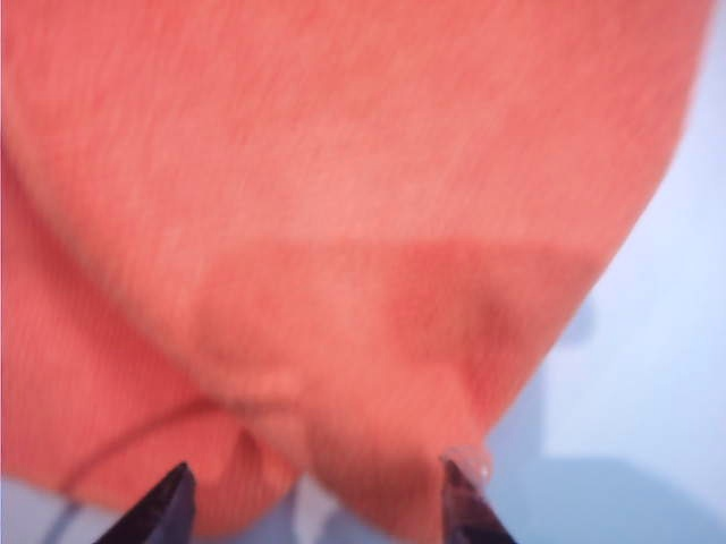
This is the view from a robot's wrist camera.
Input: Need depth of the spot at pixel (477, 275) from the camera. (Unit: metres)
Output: 0.113 m
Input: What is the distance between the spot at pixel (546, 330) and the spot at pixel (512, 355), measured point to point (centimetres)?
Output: 0.9 cm
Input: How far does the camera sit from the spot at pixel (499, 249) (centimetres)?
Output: 11.3 cm
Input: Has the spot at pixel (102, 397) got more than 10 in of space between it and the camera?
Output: no
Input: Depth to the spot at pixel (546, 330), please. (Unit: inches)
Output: 4.5 in
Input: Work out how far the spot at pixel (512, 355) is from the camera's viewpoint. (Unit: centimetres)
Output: 11.5 cm
